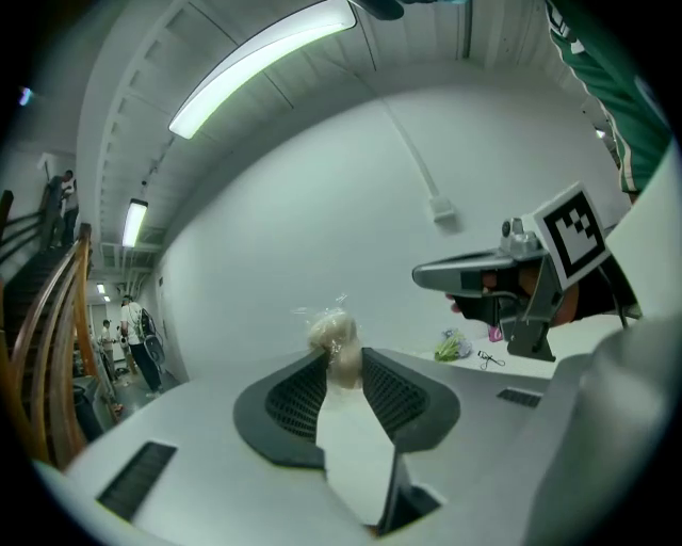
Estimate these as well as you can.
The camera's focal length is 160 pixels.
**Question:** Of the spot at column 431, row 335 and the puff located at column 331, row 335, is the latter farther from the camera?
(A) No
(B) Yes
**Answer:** (A) No

